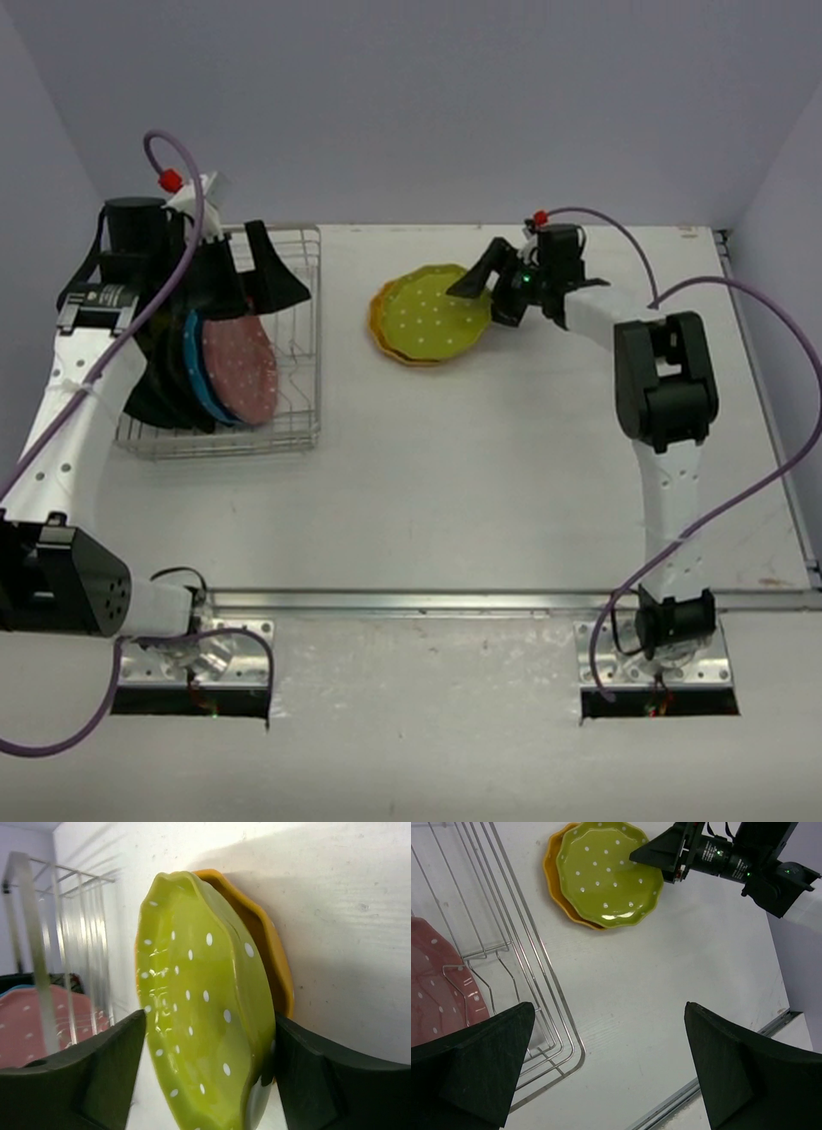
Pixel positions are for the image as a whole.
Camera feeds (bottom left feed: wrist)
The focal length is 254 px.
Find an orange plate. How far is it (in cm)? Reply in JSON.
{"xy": [277, 963], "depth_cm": 14.2}
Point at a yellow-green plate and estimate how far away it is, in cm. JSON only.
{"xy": [199, 1008], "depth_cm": 19.2}
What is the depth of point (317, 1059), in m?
0.08
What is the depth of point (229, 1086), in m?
0.17
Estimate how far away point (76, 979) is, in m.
0.47
